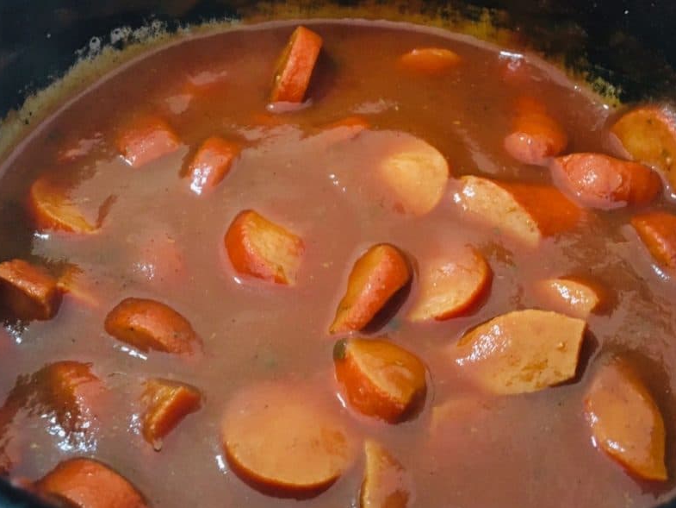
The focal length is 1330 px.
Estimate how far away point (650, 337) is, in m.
0.350
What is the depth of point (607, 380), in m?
0.335
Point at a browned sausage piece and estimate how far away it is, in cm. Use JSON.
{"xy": [283, 442], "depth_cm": 32.3}
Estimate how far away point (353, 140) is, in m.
0.389
